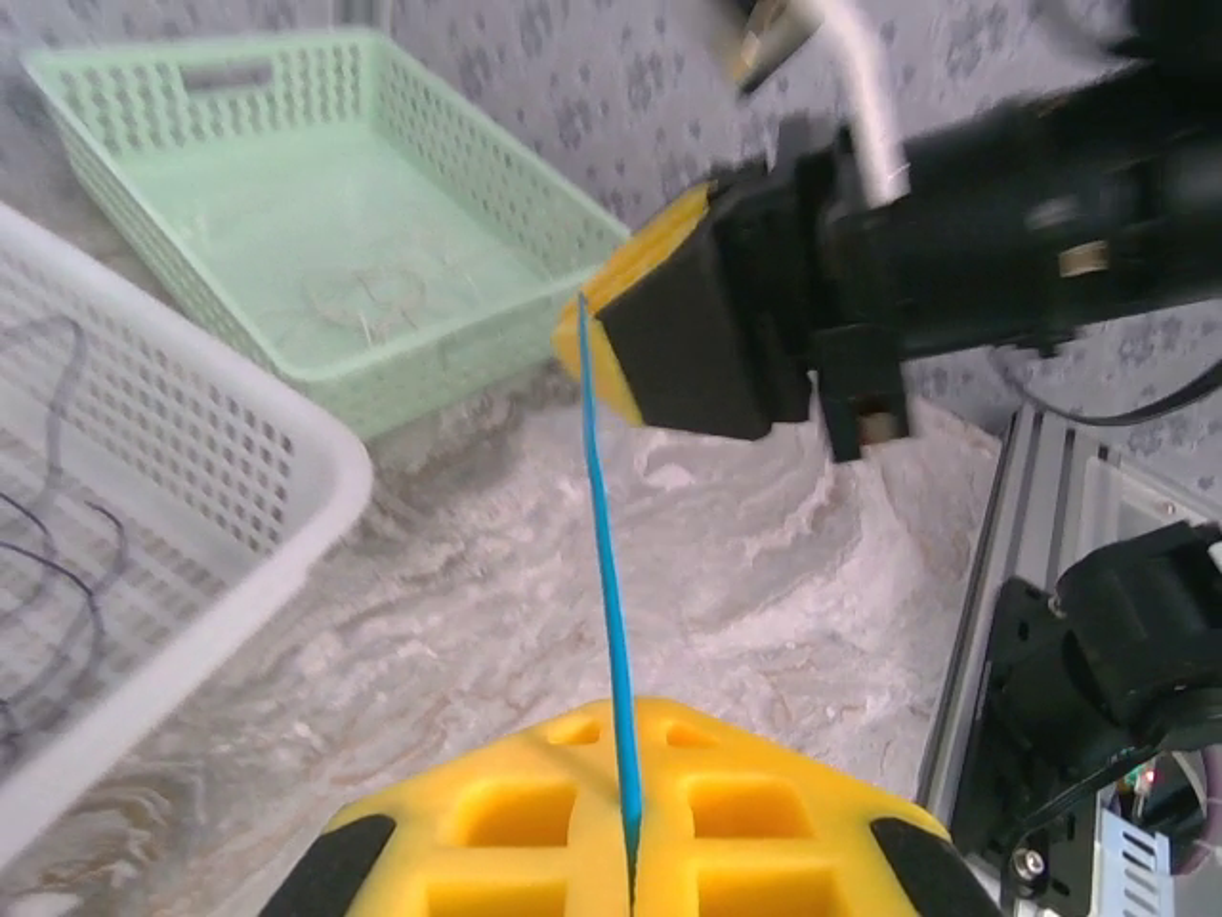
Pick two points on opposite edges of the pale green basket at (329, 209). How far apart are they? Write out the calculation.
Physical size ≈ 34.7 cm
Opposite edges: (125, 48), (526, 366)
Size in pixels = √((526 − 125)² + (366 − 48)²) = 512 px
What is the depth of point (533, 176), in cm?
54.4
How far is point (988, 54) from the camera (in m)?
0.524
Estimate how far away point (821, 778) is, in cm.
7.0
